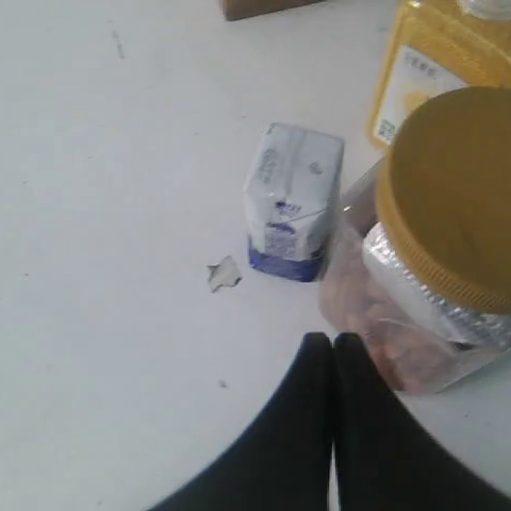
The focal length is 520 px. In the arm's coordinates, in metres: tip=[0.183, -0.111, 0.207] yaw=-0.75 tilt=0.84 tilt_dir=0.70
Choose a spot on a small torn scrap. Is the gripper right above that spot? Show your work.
Small torn scrap: pixel (224, 276)
Where the gripper would land: (282, 450)
Error right in the image ≈ -0.041 m
Error up in the image ≈ 0.103 m
Image right, in the arm's axes = (cos(yaw), sin(yaw)) = (cos(-0.75), sin(-0.75)) = (0.732, -0.682)
Image up, in the arm's axes = (-sin(yaw), cos(yaw)) = (0.682, 0.732)
Move = error right · image right + error up · image up = -0.041 · (0.732, -0.682) + 0.103 · (0.682, 0.732) = (0.040, 0.103) m
Target = tip + move = (0.183, -0.111) + (0.040, 0.103) = (0.223, -0.008) m
Length of the move = √(0.040² + 0.103²) = 0.110 m
Lined up (within 0.02 m)? 0.110 ≥ 0.02, so no
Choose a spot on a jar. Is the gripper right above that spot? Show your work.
Jar: pixel (483, 217)
Where the gripper would land: (282, 450)
Error right in the image ≈ 0.064 m
Error up in the image ≈ 0.068 m
Image right, in the arm's axes = (cos(yaw), sin(yaw)) = (cos(-0.75), sin(-0.75)) = (0.732, -0.682)
Image up, in the arm's axes = (-sin(yaw), cos(yaw)) = (0.682, 0.732)
Move = error right · image right + error up · image up = 0.064 · (0.732, -0.682) + 0.068 · (0.682, 0.732) = (0.093, 0.006) m
Target = tip + move = (0.183, -0.111) + (0.093, 0.006) = (0.276, -0.105) m
Length of the move = √(0.093² + 0.006²) = 0.093 m
Lined up (within 0.02 m)? 0.093 ≥ 0.02, so no
